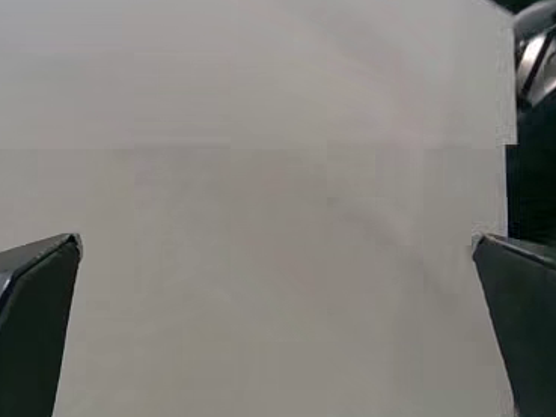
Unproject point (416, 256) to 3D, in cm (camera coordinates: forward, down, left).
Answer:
(24.1, 1.9, -5.5)

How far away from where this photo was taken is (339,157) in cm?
26.4

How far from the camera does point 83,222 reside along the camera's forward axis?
16.5 centimetres

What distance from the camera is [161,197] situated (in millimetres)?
188

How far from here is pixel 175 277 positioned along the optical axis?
16.9cm

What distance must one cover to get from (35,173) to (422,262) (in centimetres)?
15.0

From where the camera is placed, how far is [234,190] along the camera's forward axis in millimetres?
210

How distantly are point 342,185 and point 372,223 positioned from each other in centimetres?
2.0

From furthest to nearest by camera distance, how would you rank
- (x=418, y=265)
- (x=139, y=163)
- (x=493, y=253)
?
(x=418, y=265) > (x=139, y=163) > (x=493, y=253)

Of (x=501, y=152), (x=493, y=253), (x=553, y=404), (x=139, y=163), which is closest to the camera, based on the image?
(x=553, y=404)

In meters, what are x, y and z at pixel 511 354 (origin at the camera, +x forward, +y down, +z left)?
(0.095, 0.023, -0.036)

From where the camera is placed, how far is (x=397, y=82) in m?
0.353

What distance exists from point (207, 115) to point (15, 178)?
89 mm

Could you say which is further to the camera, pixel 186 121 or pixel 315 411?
pixel 186 121

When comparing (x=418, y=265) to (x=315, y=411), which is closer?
(x=315, y=411)

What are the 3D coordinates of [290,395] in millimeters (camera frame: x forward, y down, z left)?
(161, 51, -3)

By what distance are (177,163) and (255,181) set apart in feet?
0.103

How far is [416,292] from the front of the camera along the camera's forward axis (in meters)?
0.224

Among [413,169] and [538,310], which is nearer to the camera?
[538,310]

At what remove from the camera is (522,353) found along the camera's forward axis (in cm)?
9.1

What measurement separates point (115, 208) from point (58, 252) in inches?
3.42

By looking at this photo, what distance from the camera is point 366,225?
23.8cm

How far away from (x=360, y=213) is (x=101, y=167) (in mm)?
107
